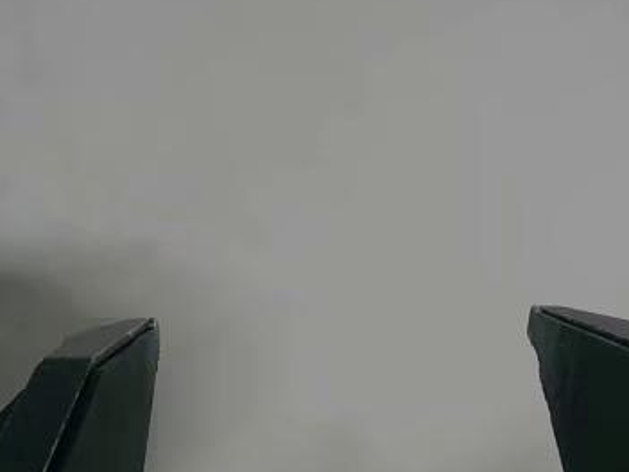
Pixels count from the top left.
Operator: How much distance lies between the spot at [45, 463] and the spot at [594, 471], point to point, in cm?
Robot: 6.3 centimeters.
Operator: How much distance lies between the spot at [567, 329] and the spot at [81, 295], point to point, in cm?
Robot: 13.5 centimeters.
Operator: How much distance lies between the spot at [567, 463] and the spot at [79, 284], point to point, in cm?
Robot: 13.8 centimeters.
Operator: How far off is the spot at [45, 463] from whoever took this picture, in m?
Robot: 0.063 meters.
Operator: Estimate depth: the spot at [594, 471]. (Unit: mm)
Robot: 86 millimeters.
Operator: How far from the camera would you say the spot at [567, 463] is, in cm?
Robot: 9.4 centimeters.
